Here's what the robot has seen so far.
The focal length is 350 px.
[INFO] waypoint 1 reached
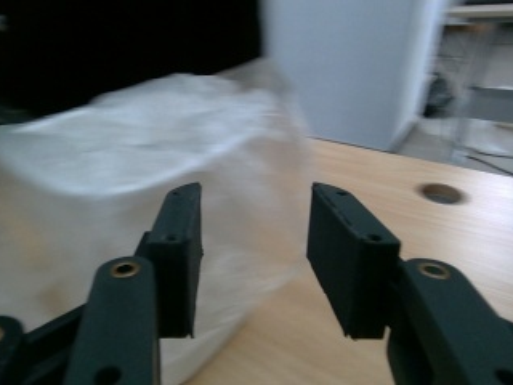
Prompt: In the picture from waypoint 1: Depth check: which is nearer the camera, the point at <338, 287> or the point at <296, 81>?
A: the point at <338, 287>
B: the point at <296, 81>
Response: A: the point at <338, 287>

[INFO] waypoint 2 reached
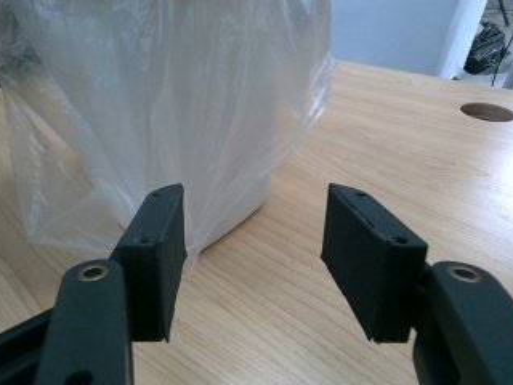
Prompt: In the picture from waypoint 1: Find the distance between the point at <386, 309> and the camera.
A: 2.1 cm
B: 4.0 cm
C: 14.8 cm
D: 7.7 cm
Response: D: 7.7 cm

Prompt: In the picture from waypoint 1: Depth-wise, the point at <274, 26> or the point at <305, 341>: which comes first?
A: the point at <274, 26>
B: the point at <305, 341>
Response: B: the point at <305, 341>

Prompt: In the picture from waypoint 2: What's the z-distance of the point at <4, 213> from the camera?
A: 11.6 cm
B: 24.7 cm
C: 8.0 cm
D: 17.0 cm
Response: B: 24.7 cm

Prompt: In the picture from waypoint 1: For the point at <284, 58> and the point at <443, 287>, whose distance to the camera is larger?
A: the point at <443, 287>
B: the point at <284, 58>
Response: B: the point at <284, 58>

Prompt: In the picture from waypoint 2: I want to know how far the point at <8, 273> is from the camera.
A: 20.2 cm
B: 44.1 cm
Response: A: 20.2 cm

